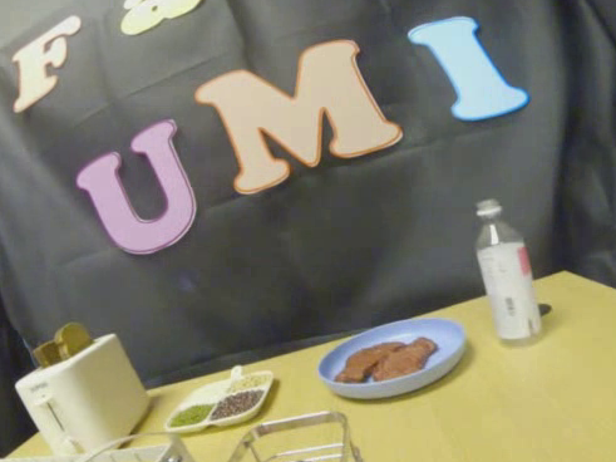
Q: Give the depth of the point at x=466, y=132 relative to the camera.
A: 81.3 centimetres
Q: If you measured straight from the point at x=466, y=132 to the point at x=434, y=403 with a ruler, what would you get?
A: 65.8 centimetres
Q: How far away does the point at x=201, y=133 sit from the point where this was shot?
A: 91.0 centimetres
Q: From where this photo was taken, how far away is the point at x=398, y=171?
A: 84.1 centimetres
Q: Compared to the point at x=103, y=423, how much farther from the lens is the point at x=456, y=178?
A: 31.6 centimetres
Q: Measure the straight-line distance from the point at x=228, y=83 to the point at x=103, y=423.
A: 83.5 centimetres
